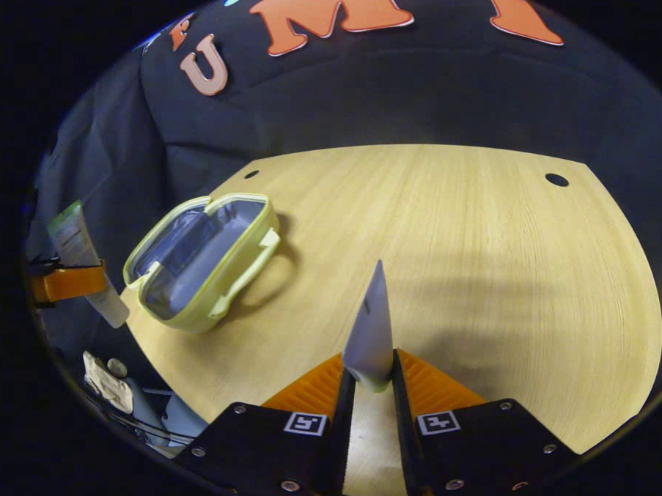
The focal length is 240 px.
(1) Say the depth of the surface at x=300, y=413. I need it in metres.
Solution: Looking through the camera, the surface at x=300, y=413 is about 0.070m away.
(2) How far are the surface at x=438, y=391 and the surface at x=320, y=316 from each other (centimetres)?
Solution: The real-world distance between the surface at x=438, y=391 and the surface at x=320, y=316 is approximately 20.3cm.
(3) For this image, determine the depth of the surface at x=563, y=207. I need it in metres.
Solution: From the viewpoint of this photo, the surface at x=563, y=207 is 0.246m away.
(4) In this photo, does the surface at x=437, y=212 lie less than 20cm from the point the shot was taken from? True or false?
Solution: false
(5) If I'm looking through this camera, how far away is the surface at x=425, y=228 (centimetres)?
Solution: In camera coordinates, the surface at x=425, y=228 has a depth of 32.1cm.
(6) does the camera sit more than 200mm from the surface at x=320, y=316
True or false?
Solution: true
